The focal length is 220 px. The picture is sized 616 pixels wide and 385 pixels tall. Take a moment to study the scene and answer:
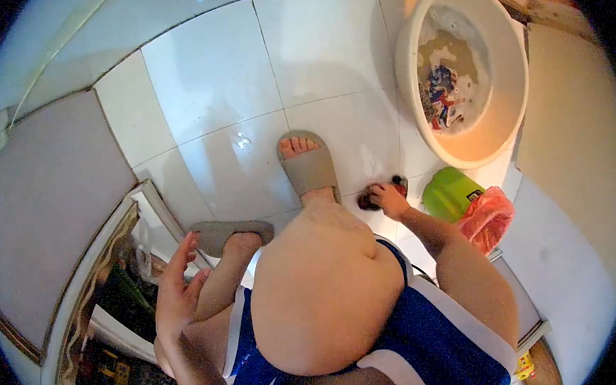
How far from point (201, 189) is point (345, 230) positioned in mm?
506

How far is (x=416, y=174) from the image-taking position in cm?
66.6

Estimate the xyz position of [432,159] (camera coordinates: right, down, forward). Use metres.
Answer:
(0.429, -0.115, 0.659)

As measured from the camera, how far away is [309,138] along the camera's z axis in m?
0.527

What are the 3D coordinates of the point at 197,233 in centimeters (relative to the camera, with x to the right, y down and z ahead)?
(-35.1, 13.0, 62.1)

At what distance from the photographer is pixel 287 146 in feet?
1.723

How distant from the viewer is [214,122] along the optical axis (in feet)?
1.639

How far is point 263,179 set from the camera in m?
0.596

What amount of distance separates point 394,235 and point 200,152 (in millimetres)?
758

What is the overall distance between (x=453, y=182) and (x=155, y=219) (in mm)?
945

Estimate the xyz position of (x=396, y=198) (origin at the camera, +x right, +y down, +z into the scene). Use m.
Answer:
(0.250, 0.016, 0.578)

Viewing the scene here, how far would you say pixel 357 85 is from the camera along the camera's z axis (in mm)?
506

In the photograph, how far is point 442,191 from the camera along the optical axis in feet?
2.085

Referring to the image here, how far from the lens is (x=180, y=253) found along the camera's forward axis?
11.35 inches

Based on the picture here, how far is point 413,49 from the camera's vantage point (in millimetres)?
307
